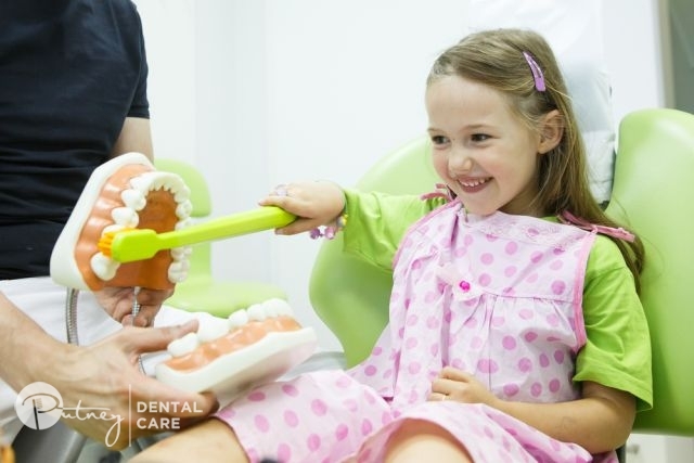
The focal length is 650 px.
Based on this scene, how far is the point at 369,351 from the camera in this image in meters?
0.84

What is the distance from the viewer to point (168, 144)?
164 centimetres

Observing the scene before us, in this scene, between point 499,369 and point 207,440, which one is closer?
point 207,440

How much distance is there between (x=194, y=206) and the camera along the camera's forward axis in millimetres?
1451

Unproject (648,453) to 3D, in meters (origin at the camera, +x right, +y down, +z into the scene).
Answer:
(0.59, 0.43, 1.25)

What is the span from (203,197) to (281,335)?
1.04 m

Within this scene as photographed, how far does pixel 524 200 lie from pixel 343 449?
1.25 feet

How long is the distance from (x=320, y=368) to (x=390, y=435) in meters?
0.37

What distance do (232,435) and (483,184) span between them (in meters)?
0.40

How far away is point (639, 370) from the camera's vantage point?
2.14ft

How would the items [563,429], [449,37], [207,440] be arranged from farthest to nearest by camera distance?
1. [449,37]
2. [563,429]
3. [207,440]

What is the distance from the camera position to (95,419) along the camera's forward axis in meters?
0.49

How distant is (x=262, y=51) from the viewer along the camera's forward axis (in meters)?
1.89

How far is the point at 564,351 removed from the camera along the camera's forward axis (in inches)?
27.4

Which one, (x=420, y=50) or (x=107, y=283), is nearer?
(x=107, y=283)

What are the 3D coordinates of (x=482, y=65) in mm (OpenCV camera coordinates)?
(152, -186, 727)

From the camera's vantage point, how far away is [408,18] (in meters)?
1.66

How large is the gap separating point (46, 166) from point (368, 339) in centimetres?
44

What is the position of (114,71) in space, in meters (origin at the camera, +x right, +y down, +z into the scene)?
(-0.29, -0.20, 0.80)

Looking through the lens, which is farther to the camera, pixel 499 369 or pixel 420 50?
pixel 420 50

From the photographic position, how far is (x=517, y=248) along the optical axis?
73 centimetres

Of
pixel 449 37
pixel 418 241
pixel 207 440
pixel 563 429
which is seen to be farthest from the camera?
pixel 449 37

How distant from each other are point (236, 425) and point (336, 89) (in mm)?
1387
